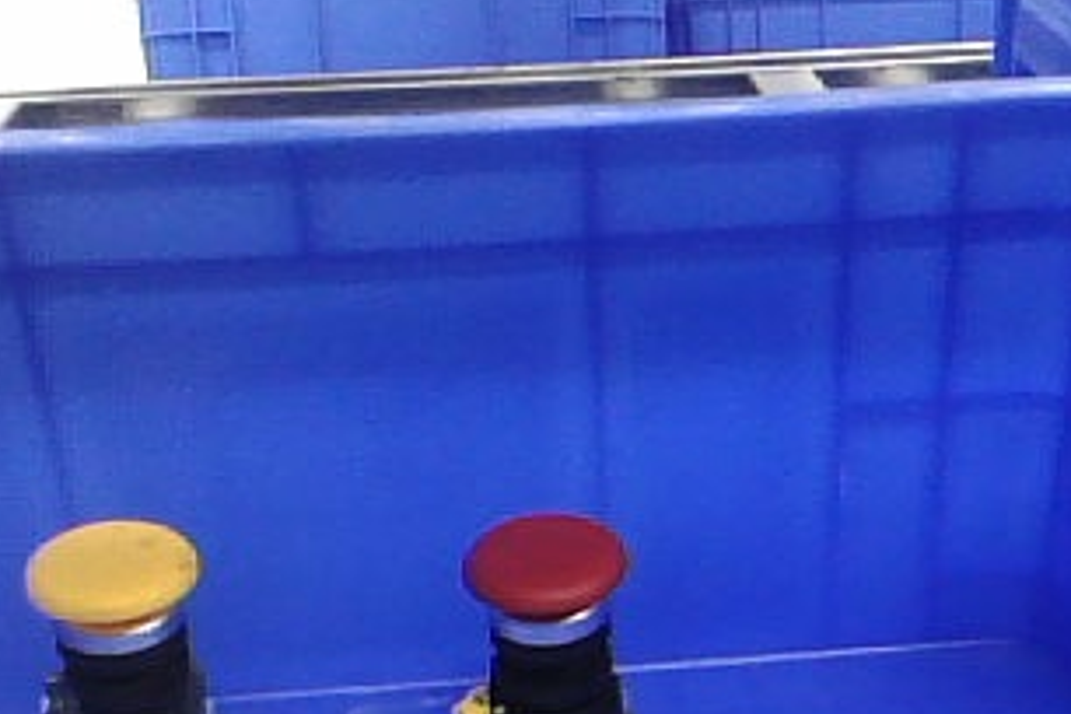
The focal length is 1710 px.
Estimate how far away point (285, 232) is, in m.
0.405
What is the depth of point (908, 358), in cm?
43.6
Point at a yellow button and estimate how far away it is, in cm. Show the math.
Position in the image: (113, 586)
Endpoints: (26, 577), (201, 577)
Size in the image = 201 - 26 = 175 px
Real size ≈ 3.8 cm
Depth = focal length · real size / size in the image = 1710 · 3.8 / 175 = 37.1 cm
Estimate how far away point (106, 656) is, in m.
0.383
